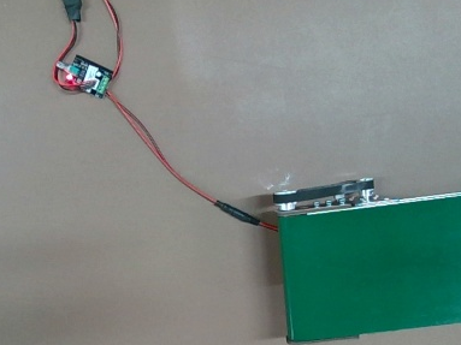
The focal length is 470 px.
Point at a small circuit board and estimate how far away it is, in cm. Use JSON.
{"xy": [90, 75], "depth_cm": 55.4}
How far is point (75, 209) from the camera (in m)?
0.591
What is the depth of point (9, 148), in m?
0.580
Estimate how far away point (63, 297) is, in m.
0.610
